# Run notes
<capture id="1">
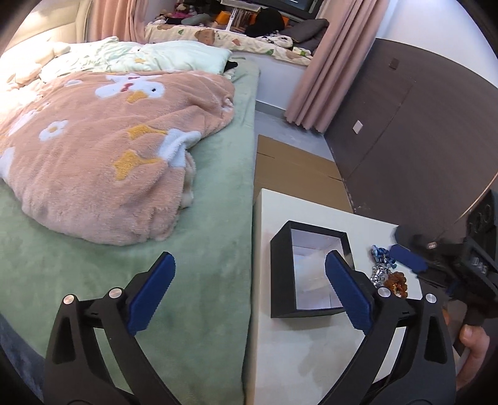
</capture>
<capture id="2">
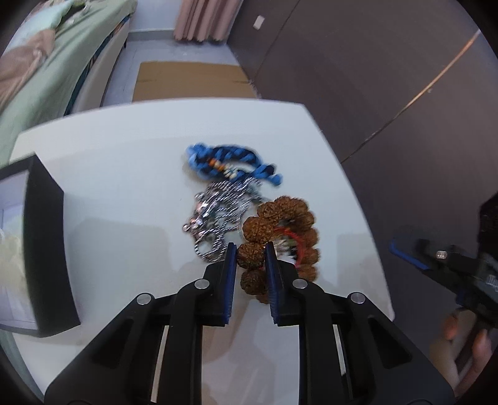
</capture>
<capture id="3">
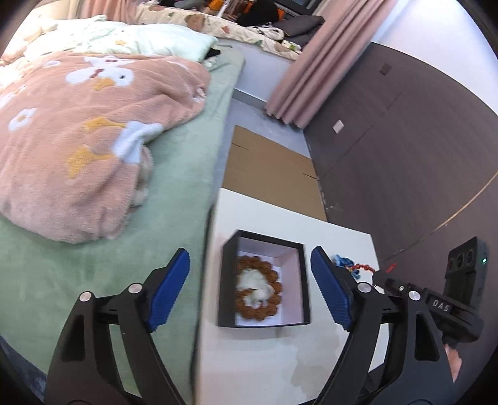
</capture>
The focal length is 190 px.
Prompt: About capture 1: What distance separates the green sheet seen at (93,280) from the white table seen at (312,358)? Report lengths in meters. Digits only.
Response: 0.303

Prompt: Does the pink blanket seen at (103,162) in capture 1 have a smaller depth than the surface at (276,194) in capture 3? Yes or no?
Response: yes

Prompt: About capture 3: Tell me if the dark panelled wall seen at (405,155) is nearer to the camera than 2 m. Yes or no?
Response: yes

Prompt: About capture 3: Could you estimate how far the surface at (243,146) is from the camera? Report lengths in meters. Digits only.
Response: 1.224

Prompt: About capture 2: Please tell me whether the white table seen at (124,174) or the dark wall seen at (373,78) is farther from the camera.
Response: dark wall

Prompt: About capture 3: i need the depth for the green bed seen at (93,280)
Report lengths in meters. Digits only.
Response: 0.162

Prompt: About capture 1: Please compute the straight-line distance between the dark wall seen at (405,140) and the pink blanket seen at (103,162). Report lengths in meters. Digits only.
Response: 1.250

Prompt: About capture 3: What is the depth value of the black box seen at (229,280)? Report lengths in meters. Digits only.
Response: 0.210

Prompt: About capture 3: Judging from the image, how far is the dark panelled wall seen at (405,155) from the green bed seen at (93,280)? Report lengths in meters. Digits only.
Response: 1.173

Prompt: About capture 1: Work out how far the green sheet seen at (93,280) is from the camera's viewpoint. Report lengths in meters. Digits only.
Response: 0.166

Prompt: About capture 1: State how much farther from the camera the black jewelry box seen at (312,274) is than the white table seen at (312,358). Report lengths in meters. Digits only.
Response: 0.086

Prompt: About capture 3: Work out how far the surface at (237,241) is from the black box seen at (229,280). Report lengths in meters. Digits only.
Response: 0.049

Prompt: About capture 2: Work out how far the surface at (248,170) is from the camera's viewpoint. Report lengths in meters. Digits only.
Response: 0.194

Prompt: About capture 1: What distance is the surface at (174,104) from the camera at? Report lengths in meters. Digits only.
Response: 0.340

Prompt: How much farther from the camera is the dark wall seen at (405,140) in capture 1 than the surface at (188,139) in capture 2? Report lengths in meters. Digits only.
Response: 0.590

